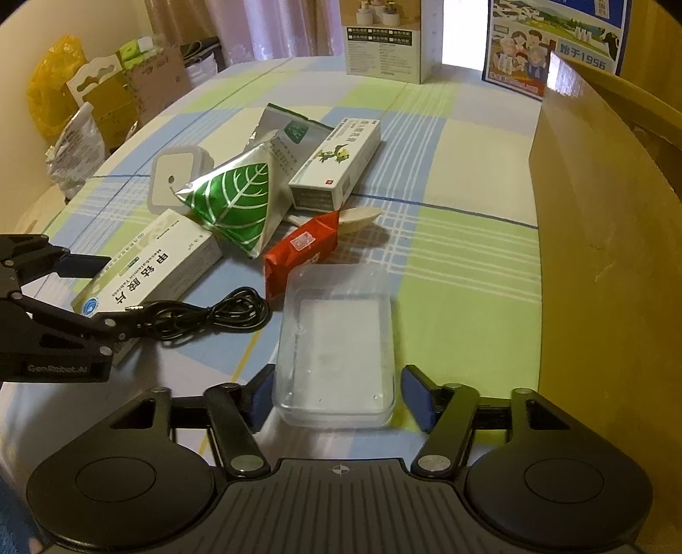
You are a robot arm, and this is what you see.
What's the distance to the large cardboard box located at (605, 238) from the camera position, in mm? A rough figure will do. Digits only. 99
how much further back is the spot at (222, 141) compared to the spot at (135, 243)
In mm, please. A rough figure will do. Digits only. 128
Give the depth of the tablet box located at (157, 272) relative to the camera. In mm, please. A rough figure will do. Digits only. 194
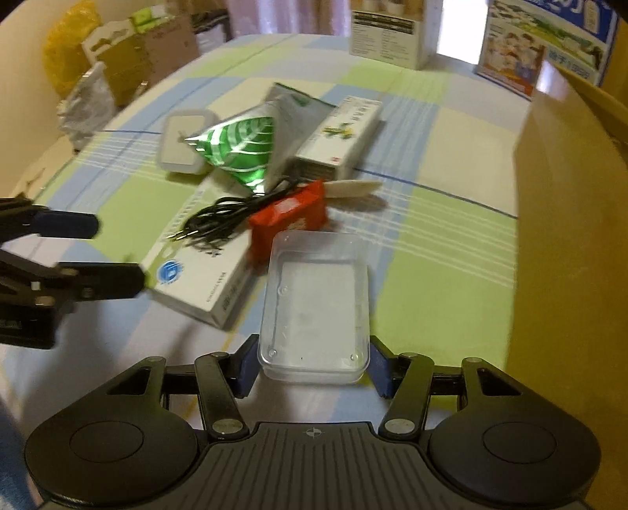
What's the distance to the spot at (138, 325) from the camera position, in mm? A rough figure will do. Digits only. 181
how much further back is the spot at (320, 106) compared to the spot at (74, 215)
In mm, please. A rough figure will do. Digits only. 105
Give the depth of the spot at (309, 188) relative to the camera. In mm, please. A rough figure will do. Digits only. 183
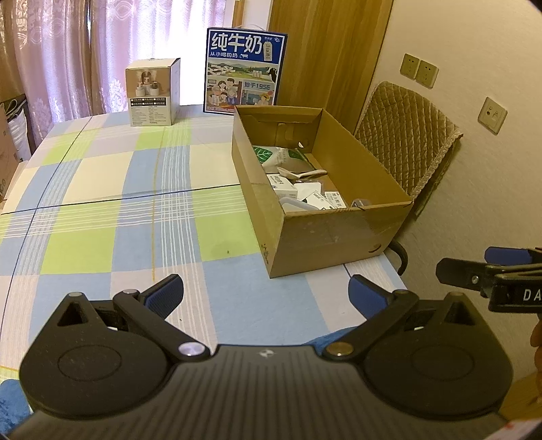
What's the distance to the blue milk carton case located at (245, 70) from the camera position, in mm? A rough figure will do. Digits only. 629
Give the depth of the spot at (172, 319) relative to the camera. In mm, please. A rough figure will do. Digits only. 295
